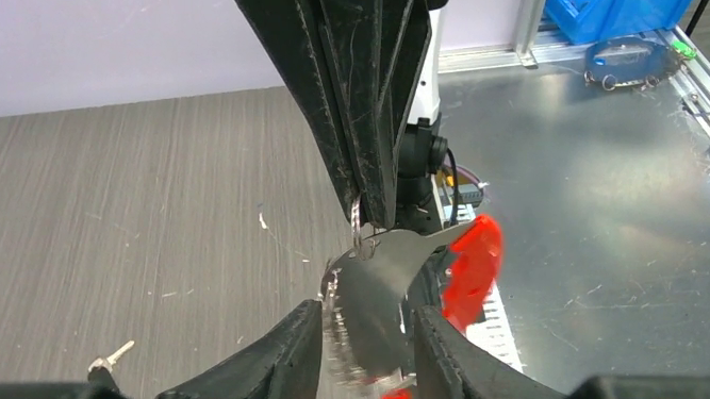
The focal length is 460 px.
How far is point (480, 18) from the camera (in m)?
0.751
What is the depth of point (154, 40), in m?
0.705
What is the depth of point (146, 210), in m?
0.633
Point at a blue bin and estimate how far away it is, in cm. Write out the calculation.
Pixel: (594, 18)
Edges: (554, 20), (678, 20)
Size in pixels = 678 - 554 = 124 px
Actual size ≈ 22.2 cm
Depth = focal length · actual size / size in pixels = 460 · 22.2 / 124 = 82.4 cm
